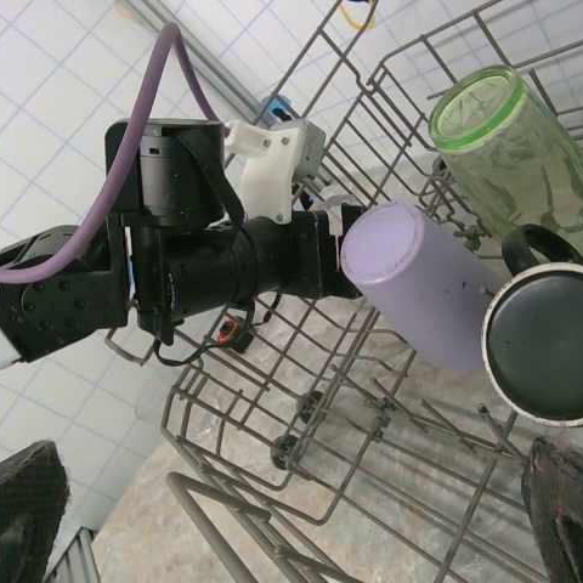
Measured at the fingertips, my distance to the lavender cup is 8.4 inches.
